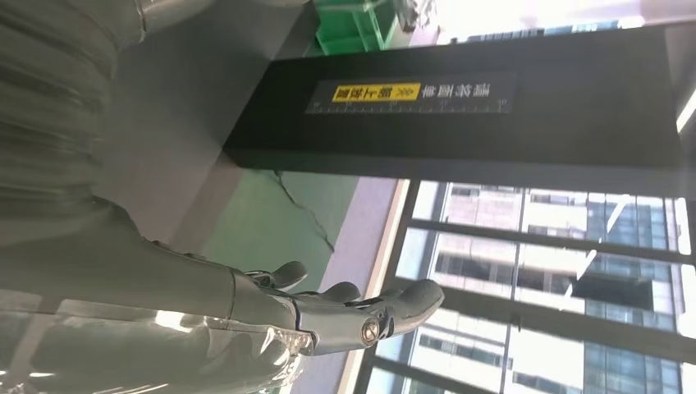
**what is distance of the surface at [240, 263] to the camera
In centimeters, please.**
Depth: 50.0 cm.

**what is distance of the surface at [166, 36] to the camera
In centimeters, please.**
Depth: 33.5 cm.

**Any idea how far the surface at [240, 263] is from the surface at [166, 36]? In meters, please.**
Approximately 0.297 m.

